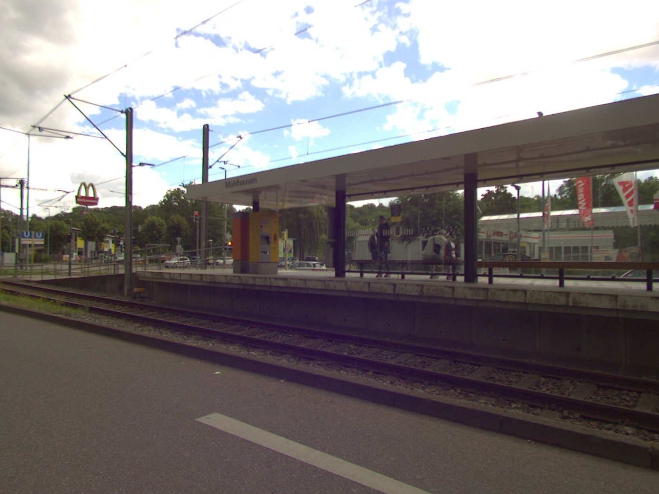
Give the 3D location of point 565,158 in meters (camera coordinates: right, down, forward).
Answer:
(4.44, -1.62, 8.84)

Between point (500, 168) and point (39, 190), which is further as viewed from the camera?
point (39, 190)

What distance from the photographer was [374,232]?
40.0ft

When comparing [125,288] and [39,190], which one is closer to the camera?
[125,288]

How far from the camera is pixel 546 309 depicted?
7.11 metres

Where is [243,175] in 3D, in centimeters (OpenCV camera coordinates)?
(-236, -189, 1252)

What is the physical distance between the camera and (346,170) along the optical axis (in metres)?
10.2

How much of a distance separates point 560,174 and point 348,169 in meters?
4.78

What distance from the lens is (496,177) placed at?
426 inches

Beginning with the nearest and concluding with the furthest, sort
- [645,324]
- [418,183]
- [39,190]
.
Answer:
[645,324] → [418,183] → [39,190]

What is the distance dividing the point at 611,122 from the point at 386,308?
510 centimetres

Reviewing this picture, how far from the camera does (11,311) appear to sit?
11.4 metres

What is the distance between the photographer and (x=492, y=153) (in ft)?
27.6

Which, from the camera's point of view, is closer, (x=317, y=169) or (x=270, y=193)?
(x=317, y=169)

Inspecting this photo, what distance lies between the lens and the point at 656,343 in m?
6.78

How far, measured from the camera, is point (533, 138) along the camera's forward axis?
7.58 m

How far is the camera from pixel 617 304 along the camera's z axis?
6.45m

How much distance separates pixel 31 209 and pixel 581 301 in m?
44.1

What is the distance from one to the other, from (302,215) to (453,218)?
49211 mm

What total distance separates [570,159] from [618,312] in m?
3.57

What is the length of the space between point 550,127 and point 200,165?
15943 mm

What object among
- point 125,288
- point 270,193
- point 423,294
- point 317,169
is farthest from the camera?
point 125,288

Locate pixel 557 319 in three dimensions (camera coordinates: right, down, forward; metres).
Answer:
(3.65, 1.13, 7.53)
